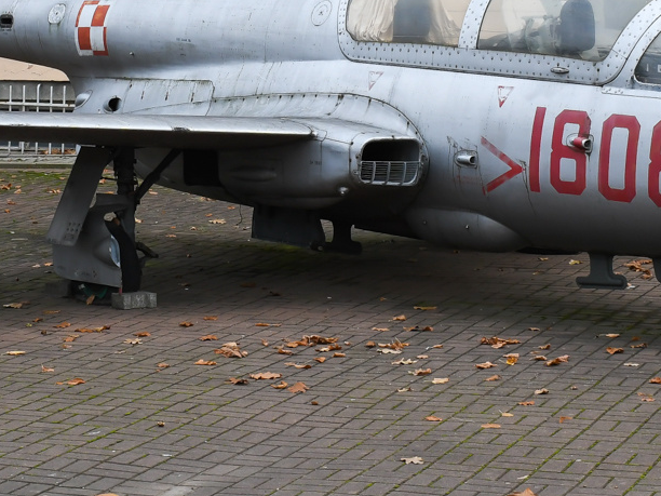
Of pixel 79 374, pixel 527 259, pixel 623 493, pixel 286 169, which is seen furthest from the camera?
pixel 527 259

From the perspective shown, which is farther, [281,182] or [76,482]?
[281,182]

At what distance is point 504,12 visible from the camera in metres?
10.4

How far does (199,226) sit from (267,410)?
6.56m

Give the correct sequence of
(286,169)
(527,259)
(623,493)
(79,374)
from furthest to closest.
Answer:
(527,259) > (286,169) > (79,374) > (623,493)

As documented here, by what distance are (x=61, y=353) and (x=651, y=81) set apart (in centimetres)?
364

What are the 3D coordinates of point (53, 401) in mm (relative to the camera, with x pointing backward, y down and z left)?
(-8408, 746, 1354)

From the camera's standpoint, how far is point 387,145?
34.2 ft

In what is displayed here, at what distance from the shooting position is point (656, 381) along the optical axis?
8.75 meters

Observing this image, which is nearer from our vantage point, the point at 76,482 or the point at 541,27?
the point at 76,482

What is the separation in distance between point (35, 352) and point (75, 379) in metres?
0.78

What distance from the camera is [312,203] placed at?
10.9 m

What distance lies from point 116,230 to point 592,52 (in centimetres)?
334

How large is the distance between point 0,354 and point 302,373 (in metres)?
1.75

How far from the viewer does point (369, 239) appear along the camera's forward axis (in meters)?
13.9

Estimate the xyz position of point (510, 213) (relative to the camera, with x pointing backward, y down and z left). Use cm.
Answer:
(-1022, -21, -107)

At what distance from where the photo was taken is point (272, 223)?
1163 centimetres

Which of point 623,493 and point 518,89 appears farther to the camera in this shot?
point 518,89

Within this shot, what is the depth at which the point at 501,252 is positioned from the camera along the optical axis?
1065 cm

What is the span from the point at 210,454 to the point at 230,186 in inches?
164

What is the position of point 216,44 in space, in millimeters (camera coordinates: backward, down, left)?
(-12004, -1436, 807)

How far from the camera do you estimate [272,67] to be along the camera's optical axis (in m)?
11.6

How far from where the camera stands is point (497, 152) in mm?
10144
